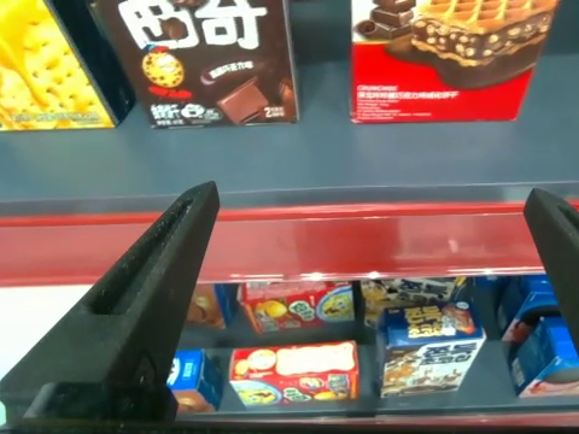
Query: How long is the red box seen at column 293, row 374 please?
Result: Looks like 15.3 centimeters.
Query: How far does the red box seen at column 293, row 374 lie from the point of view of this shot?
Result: It's about 47.3 centimeters away.
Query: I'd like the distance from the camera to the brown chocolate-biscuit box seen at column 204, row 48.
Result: 20.9 centimeters, roughly.
